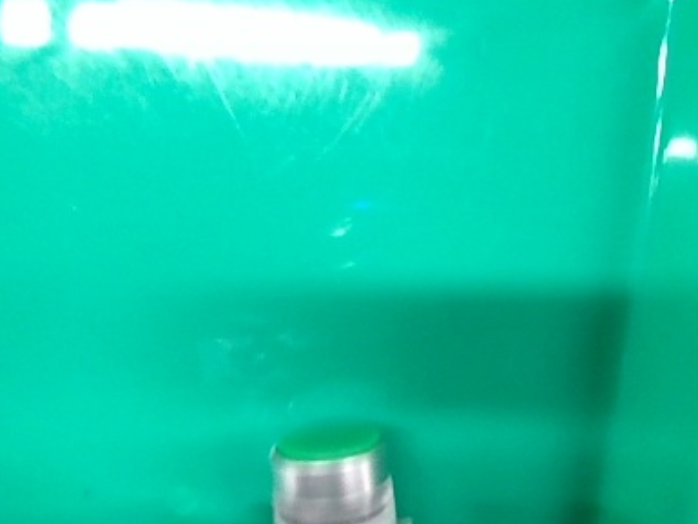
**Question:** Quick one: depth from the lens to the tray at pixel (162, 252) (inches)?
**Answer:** ~6.7 inches.

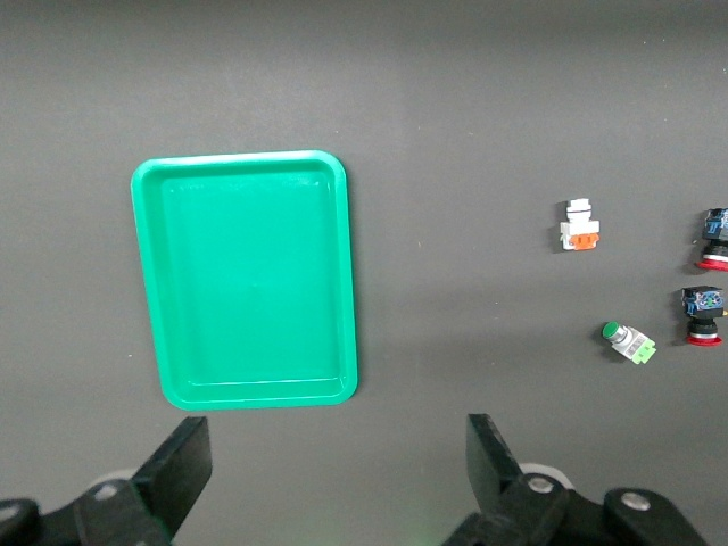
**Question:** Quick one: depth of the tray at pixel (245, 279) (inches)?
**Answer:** ~23.0 inches.

